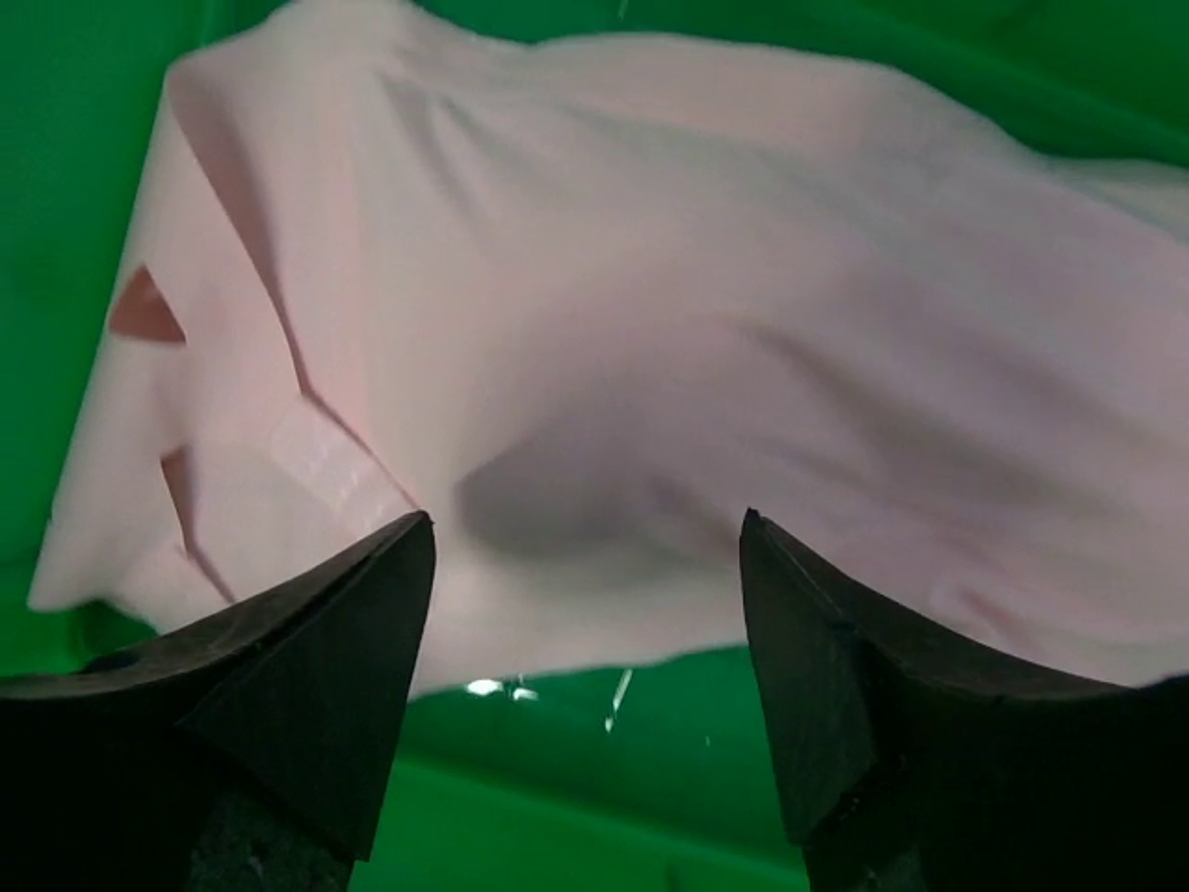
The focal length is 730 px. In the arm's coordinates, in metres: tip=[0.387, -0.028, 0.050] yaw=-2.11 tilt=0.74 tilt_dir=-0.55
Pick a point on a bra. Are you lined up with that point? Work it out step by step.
Bra: at (651, 279)
Going straight down, the gripper lands at: (586, 505)
Error right in the image ≈ 0.014 m
Error up in the image ≈ 0.052 m
Image right, in the arm's axes = (cos(yaw), sin(yaw)) = (cos(-2.11), sin(-2.11)) = (-0.513, -0.858)
Image up, in the arm's axes = (-sin(yaw), cos(yaw)) = (0.858, -0.513)
Move = error right · image right + error up · image up = 0.014 · (-0.513, -0.858) + 0.052 · (0.858, -0.513) = (0.037, -0.039) m
New position = tip + move = (0.387, -0.028) + (0.037, -0.039) = (0.424, -0.067) m
Length of the move = √(0.037² + (-0.039)²) = 0.054 m
Lined up (within 0.02 m)? 0.054 ≥ 0.02, so no
